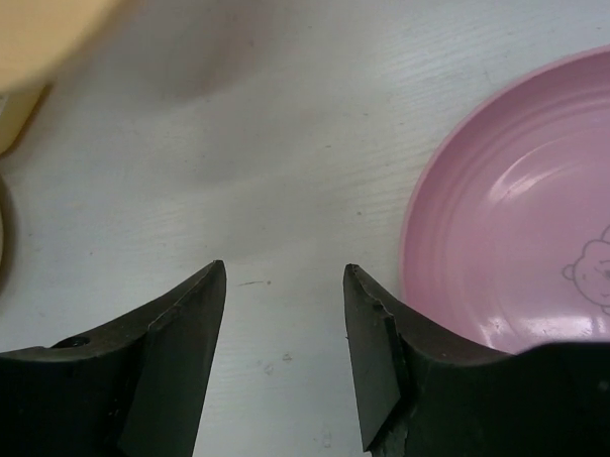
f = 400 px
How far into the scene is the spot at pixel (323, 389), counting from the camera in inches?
9.3 in

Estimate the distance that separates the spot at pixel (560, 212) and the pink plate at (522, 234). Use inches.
0.8 in

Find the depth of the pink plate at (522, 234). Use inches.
7.8 in

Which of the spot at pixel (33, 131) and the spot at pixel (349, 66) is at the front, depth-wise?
the spot at pixel (349, 66)

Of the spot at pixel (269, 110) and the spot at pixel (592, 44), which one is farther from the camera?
the spot at pixel (269, 110)

